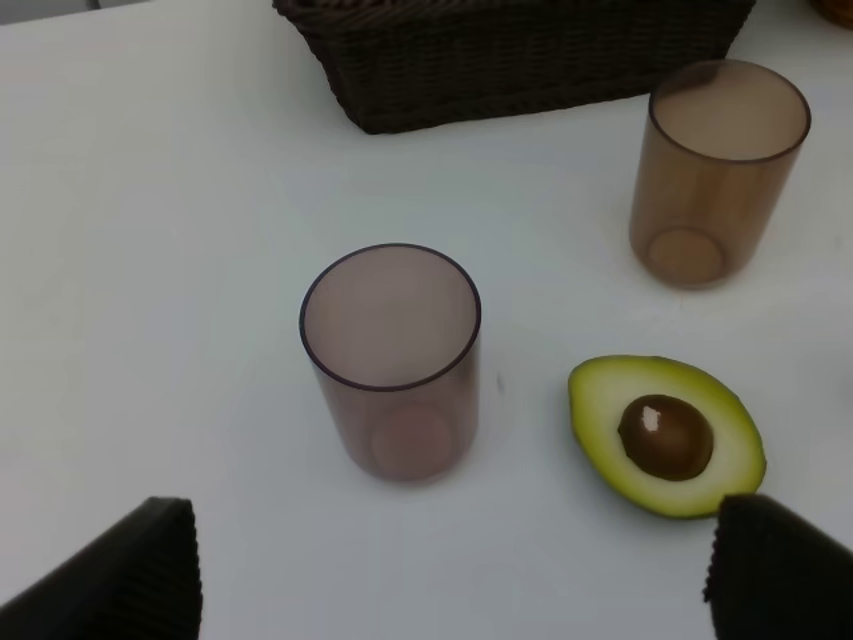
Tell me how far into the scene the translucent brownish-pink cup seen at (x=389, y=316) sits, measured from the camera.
37.3 cm
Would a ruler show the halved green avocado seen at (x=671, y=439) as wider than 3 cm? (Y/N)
Y
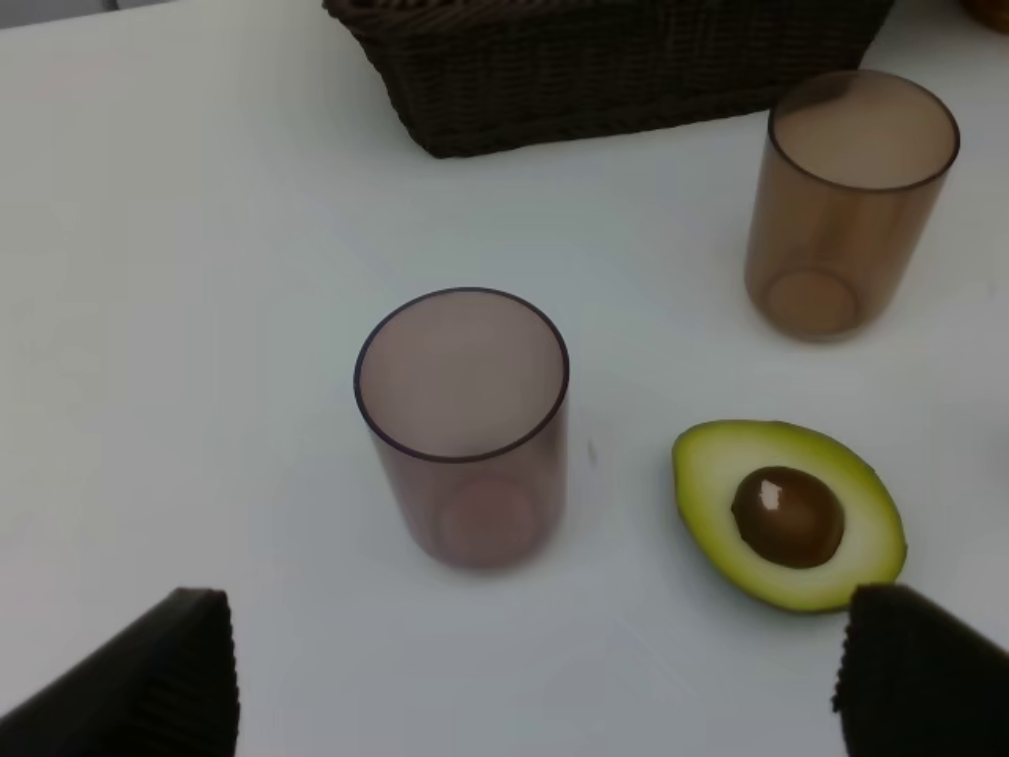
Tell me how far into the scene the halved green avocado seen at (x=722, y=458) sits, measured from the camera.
36.9 cm
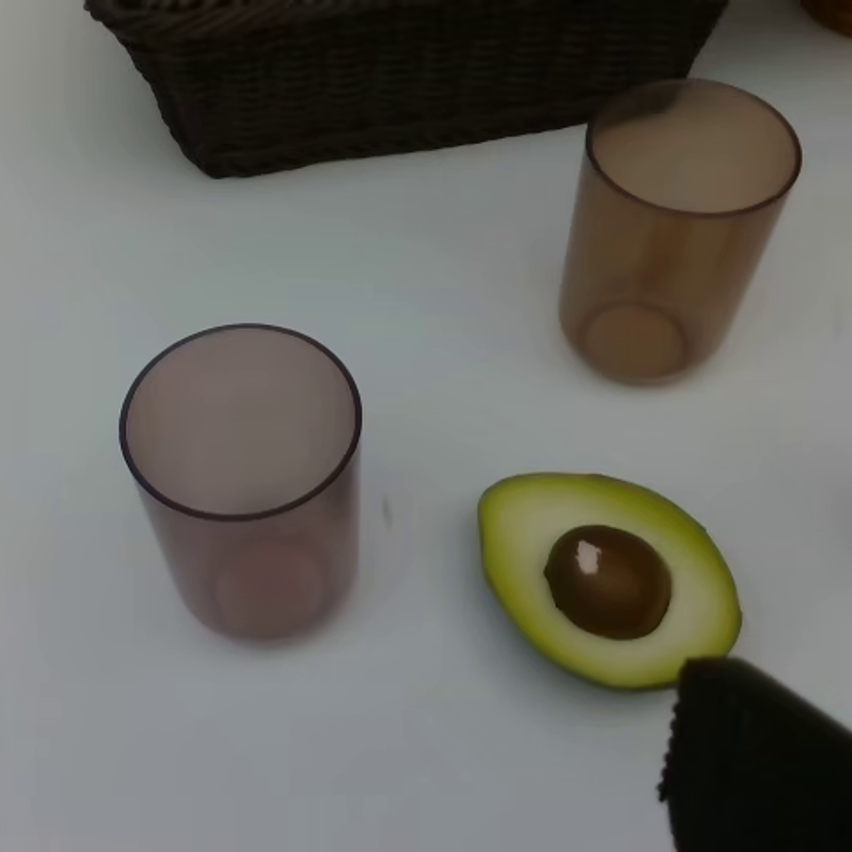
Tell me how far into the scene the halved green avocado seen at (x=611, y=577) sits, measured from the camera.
34.0 cm
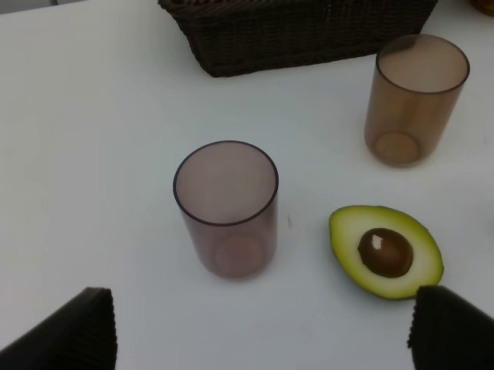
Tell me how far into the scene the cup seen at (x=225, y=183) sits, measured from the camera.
37.3 cm
